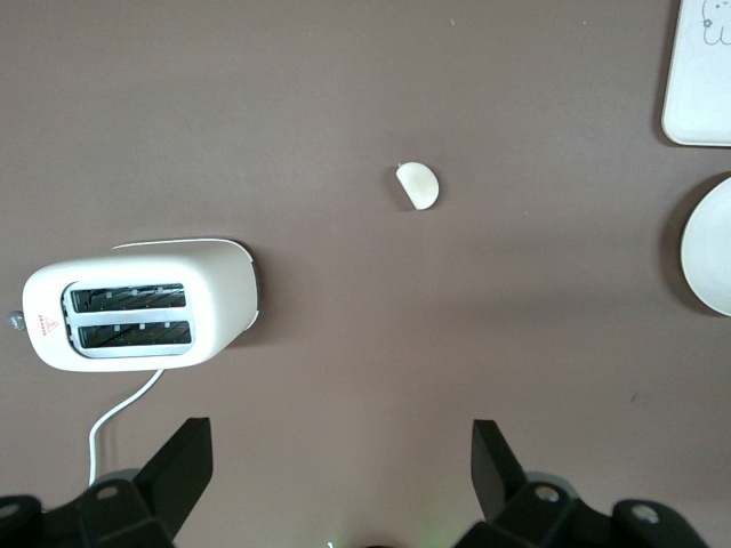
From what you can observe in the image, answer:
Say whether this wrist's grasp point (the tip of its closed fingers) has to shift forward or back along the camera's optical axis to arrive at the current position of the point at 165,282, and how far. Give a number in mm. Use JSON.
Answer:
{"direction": "forward", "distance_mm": 310}

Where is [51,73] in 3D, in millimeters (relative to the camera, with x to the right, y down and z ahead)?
(-424, -275, 587)

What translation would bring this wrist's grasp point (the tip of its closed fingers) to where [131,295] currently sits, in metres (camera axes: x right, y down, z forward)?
(-0.260, -0.044, 0.337)

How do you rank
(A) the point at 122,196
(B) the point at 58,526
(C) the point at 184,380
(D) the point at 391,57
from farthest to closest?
(C) the point at 184,380 > (A) the point at 122,196 > (D) the point at 391,57 > (B) the point at 58,526

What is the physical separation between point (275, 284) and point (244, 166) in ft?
0.55

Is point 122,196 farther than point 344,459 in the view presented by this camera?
No

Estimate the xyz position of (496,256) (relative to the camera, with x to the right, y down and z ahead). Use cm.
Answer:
(17.5, -3.1, 60.8)

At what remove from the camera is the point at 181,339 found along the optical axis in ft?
1.66

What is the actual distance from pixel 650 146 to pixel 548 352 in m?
0.30

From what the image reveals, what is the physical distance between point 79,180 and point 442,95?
0.51 metres

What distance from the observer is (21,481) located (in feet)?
2.30

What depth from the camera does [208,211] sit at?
24.11 inches

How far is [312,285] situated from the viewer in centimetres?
62.6

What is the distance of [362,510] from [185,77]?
26.73 inches

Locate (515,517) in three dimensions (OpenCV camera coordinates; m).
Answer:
(0.033, 0.053, 0.097)

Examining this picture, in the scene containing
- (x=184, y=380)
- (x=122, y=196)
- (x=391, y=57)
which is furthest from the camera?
(x=184, y=380)

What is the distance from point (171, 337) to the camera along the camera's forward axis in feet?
1.66

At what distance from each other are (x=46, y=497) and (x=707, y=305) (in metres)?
1.04

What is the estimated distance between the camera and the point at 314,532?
697 millimetres

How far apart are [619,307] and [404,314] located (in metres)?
0.30

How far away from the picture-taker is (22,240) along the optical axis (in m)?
0.63

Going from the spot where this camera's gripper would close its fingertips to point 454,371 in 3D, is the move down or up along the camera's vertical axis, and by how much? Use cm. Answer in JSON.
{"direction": "down", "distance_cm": 7.2}

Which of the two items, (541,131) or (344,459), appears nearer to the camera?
(541,131)

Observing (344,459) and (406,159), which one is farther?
(344,459)

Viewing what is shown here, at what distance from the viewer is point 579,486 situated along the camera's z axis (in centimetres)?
66.6

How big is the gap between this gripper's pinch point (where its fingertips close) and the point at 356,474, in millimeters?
564

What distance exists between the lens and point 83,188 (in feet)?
2.01
